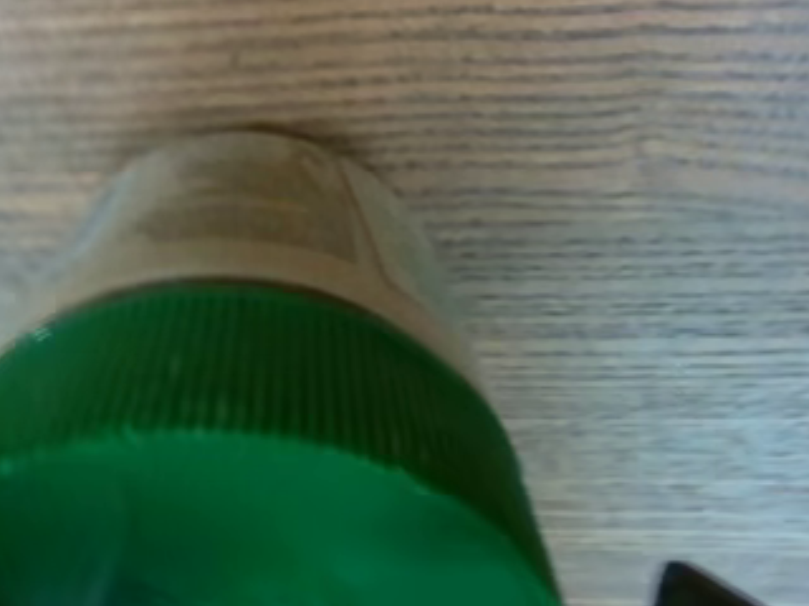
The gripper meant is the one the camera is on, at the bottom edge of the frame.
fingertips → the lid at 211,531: 3.7 cm.
